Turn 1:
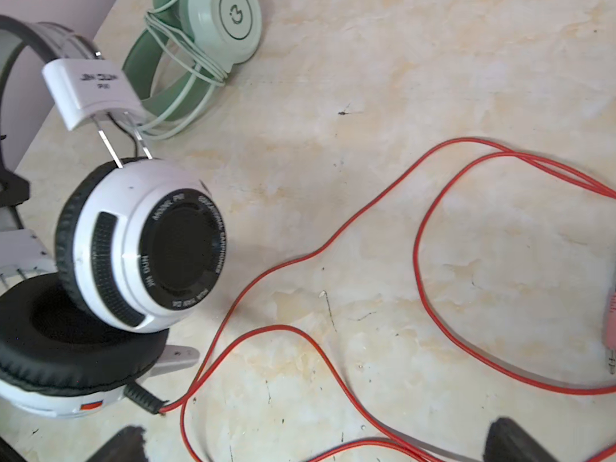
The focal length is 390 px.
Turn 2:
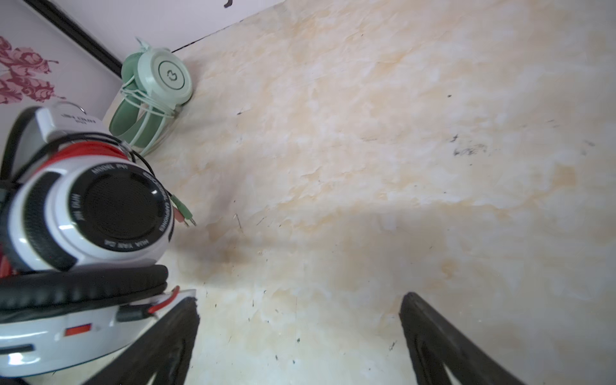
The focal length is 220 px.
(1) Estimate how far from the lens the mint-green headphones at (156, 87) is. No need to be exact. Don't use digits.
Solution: forty centimetres
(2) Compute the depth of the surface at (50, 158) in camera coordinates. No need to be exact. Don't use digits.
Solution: sixteen centimetres
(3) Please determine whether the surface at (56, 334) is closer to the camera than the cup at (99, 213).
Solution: yep
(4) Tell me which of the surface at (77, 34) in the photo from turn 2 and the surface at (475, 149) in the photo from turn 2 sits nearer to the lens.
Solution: the surface at (475, 149) in the photo from turn 2
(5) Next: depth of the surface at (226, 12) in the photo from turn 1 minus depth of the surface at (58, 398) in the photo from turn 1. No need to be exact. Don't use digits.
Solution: twenty-three centimetres
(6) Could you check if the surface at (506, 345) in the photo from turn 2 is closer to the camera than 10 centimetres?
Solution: nope
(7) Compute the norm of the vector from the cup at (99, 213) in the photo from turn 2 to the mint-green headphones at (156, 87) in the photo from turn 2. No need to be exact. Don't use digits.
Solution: thirty-four centimetres
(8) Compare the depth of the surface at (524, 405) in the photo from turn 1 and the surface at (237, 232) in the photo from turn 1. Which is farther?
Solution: the surface at (237, 232) in the photo from turn 1
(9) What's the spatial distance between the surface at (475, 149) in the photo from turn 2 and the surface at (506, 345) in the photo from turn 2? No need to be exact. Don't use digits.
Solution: fifteen centimetres
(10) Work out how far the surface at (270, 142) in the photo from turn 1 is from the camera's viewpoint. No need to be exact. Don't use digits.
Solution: forty-two centimetres
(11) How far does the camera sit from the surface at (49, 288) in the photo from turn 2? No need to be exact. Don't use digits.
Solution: twelve centimetres
